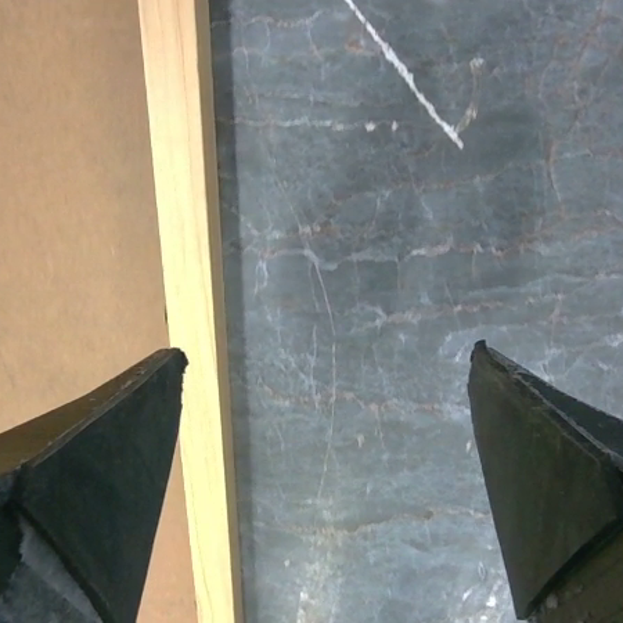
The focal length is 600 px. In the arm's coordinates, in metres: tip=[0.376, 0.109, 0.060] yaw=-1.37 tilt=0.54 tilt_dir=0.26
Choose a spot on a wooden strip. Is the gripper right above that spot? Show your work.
Wooden strip: at (201, 283)
Spot straight below the gripper: (332, 287)
Error right in the picture ≈ -0.042 m
Error up in the picture ≈ 0.004 m
Picture right, in the arm's axes = (cos(yaw), sin(yaw)) = (cos(-1.37), sin(-1.37)) = (0.199, -0.980)
Picture up, in the arm's axes = (-sin(yaw), cos(yaw)) = (0.980, 0.199)
Move = error right × picture right + error up × picture up = -0.042 × (0.199, -0.980) + 0.004 × (0.980, 0.199) = (-0.004, 0.042) m
Target = tip + move = (0.376, 0.109) + (-0.004, 0.042) = (0.372, 0.151) m
Distance to move = √((-0.004)² + 0.042²) = 0.042 m
Lined up (within 0.02 m)? 0.042 ≥ 0.02, so no
